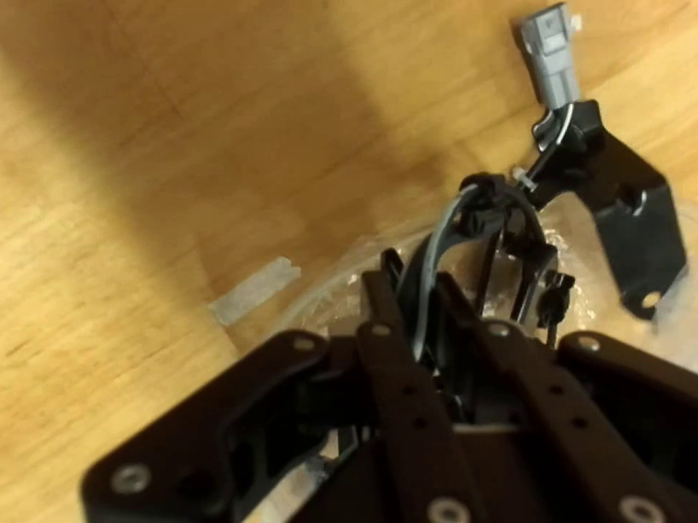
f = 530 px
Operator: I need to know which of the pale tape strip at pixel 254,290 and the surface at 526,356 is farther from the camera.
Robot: pale tape strip at pixel 254,290
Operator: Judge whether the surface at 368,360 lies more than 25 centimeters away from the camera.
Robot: No.
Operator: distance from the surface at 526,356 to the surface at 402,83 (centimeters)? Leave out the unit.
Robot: 13.4
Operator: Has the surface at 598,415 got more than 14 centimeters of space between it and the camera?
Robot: No.
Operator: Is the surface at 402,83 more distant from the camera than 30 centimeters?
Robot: No.
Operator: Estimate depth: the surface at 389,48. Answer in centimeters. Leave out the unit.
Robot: 20.7
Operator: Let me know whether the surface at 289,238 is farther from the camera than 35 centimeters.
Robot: No.
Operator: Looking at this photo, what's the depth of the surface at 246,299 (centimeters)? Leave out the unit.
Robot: 22.7
